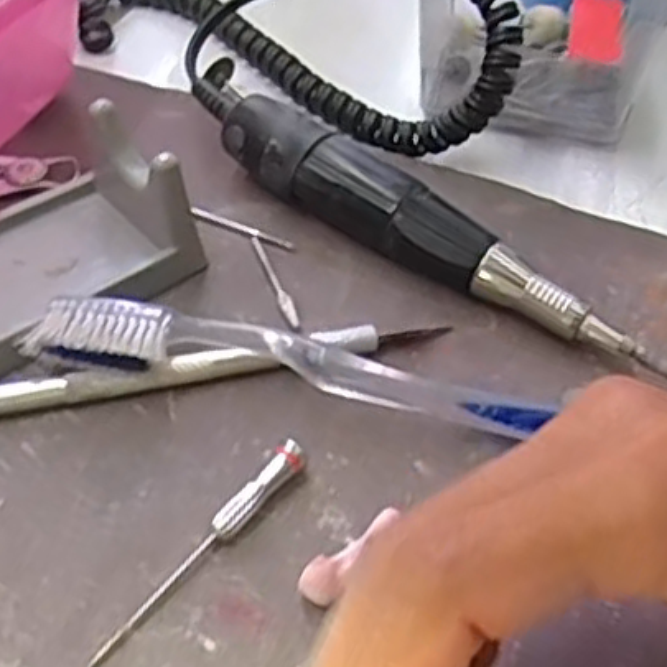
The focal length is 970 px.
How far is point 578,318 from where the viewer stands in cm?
29.3

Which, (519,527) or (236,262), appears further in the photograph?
(236,262)

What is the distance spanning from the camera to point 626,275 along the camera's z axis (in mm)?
323

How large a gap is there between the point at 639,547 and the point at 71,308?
7.02 inches

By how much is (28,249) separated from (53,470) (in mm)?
81

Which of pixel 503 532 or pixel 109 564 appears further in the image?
pixel 109 564

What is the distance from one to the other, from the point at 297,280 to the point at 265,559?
0.097 meters

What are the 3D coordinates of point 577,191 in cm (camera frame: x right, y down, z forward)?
(9.3, -5.3, 35.7)

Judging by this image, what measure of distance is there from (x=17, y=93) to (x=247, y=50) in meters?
0.099

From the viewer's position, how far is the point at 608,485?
0.157 m

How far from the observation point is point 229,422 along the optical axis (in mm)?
278

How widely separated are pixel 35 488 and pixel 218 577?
0.054 m

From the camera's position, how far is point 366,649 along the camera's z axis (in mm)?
157

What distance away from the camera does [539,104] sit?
1.247 ft

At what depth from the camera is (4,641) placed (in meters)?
0.236

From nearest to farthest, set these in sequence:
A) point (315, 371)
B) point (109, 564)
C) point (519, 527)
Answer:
point (519, 527)
point (109, 564)
point (315, 371)

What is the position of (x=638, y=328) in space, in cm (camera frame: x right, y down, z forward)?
(9.9, -0.1, 30.9)

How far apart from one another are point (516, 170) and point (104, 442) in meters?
0.184

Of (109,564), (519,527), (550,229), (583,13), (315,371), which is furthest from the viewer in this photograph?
(583,13)

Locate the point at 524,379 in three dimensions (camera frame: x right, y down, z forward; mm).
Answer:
(57, 14, 291)

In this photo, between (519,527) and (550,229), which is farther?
(550,229)

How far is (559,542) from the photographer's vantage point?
154mm

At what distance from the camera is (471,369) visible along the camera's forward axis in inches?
11.56
